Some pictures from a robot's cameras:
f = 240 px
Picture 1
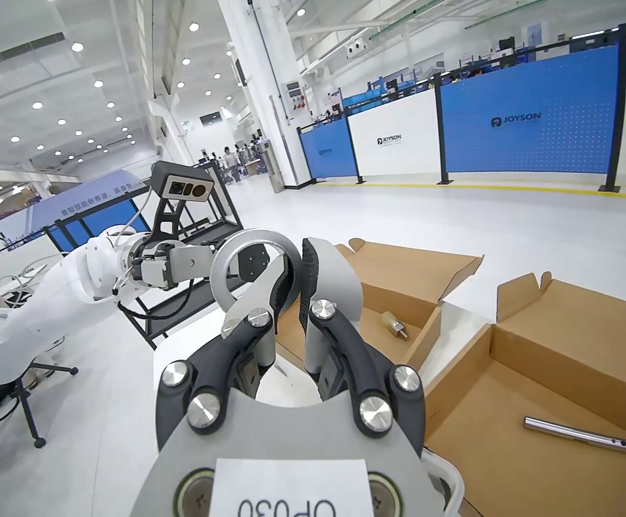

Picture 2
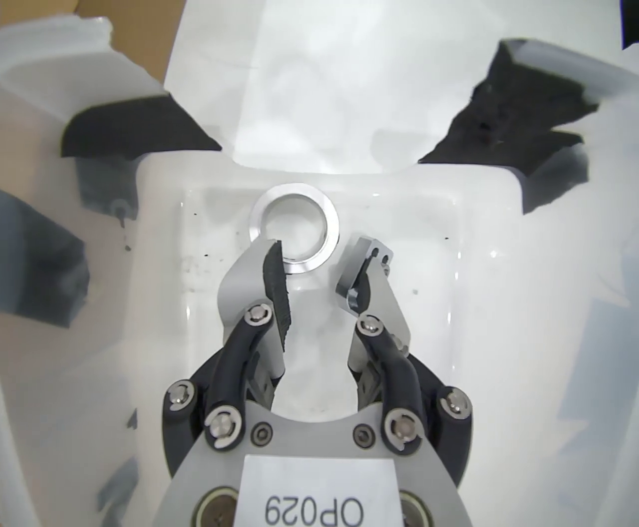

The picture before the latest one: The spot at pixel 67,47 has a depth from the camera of 10.1 feet.
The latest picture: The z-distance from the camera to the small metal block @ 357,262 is 0.4 feet.
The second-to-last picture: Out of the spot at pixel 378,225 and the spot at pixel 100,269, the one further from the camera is the spot at pixel 378,225.
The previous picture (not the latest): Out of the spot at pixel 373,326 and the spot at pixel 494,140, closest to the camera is the spot at pixel 373,326.
